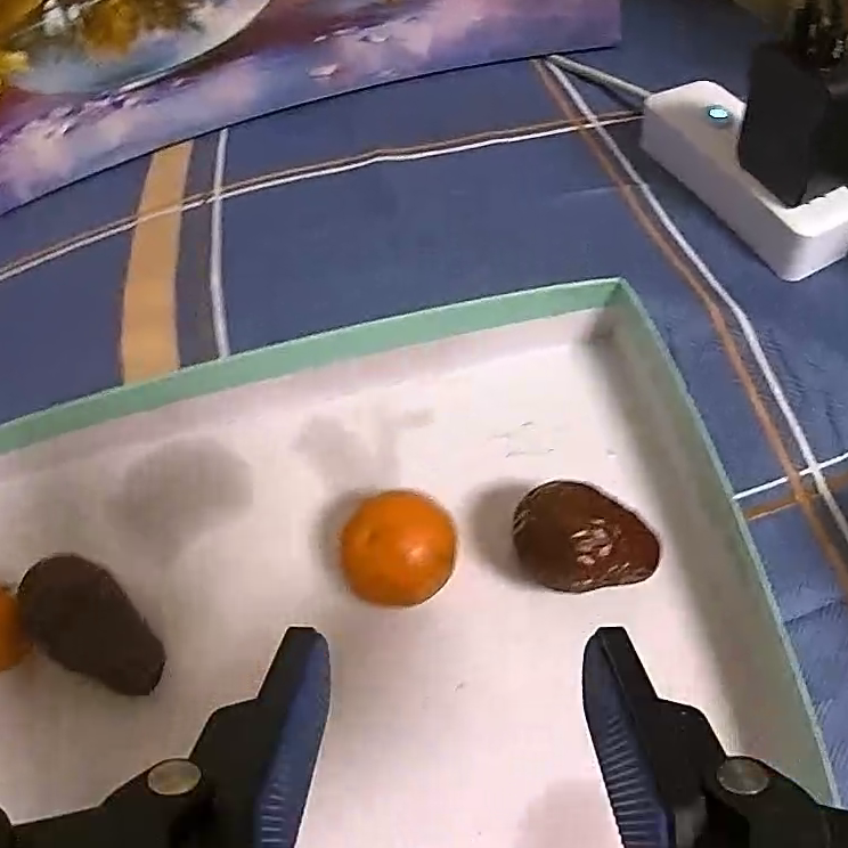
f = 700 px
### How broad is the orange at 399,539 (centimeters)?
The orange at 399,539: about 3.4 centimeters.

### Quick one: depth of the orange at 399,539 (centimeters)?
Around 19.6 centimeters.

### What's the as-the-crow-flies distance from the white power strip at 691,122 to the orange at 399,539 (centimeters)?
Around 24.2 centimeters.

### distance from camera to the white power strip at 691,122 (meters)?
I'd say 0.289 meters.

